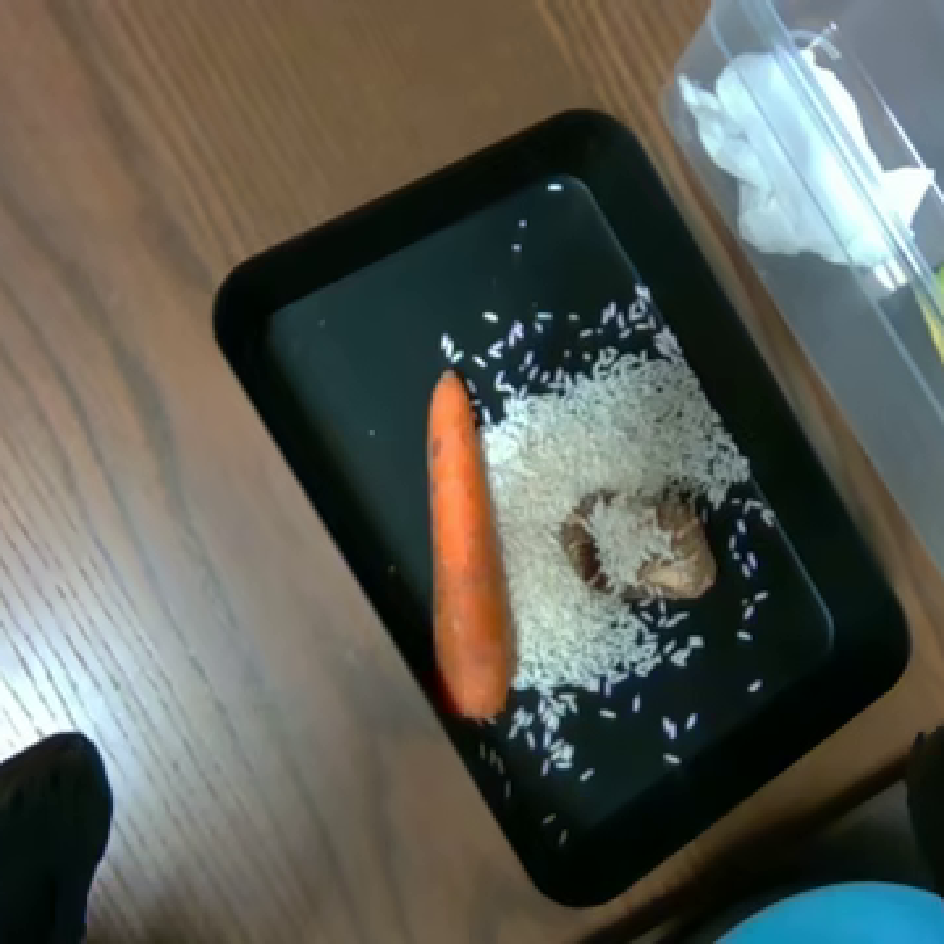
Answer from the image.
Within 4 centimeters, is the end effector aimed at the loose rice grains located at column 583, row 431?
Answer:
No.
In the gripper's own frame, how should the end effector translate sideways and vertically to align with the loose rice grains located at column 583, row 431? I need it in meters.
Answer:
Right: 0.030 meters / down: 0.072 meters.
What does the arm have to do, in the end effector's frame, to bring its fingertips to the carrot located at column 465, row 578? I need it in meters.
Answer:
Left: 0.018 meters / down: 0.107 meters / forward: 0.205 meters.
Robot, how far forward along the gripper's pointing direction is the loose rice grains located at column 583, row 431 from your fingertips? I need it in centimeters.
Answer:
Roughly 26.6 centimeters.
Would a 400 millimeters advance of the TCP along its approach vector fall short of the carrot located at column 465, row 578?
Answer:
No.
